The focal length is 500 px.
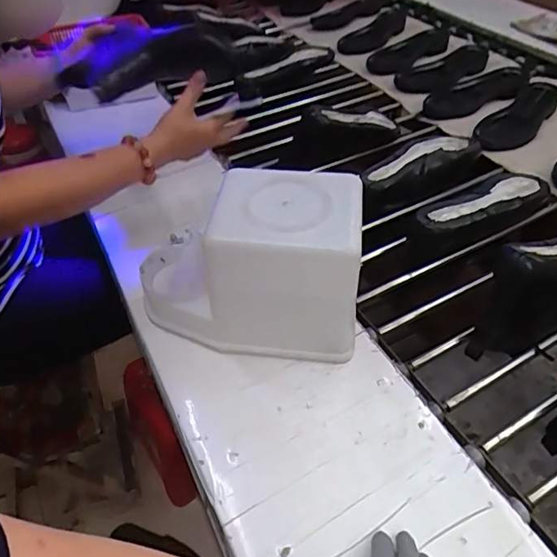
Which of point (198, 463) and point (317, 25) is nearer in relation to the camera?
point (198, 463)

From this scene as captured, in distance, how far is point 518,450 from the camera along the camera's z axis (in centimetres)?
68.9

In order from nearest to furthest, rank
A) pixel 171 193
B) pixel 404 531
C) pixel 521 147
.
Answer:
pixel 404 531 → pixel 171 193 → pixel 521 147

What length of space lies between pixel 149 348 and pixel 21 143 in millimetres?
962

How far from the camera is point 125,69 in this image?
702mm

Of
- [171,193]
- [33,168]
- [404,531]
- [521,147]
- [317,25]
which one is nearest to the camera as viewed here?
[404,531]

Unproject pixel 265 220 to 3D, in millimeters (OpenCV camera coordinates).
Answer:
(-12, -55, 474)

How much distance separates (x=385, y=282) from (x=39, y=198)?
447 mm

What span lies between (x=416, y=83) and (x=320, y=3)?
753 mm

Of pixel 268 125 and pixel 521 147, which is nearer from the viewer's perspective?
pixel 521 147

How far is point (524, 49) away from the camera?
4.157ft

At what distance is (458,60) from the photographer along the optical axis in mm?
1187

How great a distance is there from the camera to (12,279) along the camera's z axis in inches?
26.89

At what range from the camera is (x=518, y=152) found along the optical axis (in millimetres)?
928

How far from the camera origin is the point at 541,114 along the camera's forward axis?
1004mm

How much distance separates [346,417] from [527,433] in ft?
1.11

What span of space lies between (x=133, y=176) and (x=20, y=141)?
0.84 meters

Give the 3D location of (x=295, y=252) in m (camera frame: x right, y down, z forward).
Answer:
(0.015, -0.023, 0.444)

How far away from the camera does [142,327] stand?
59.4cm

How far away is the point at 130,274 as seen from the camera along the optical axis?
66.6cm

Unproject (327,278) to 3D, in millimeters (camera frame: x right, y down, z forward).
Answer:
(46, 0, 465)

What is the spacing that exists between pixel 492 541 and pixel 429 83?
993mm

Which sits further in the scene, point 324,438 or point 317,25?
point 317,25
